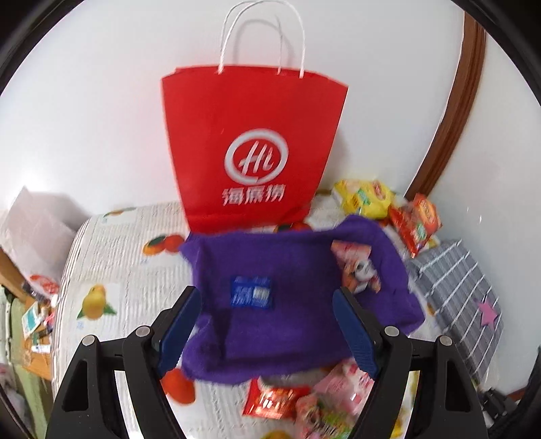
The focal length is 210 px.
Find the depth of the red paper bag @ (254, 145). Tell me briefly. Seen from the camera, the red paper bag @ (254, 145) lies at a depth of 9.7 inches.
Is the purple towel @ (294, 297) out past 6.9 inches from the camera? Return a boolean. True
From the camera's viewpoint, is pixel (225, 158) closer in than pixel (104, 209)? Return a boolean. True
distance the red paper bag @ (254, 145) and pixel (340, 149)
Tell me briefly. The segment joining the red paper bag @ (254, 145) and pixel (340, 149) has a length of 10.5 inches.
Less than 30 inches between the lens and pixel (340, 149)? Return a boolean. True
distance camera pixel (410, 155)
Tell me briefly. From the viewpoint of this photo, pixel (410, 155) is 18.8 inches away.
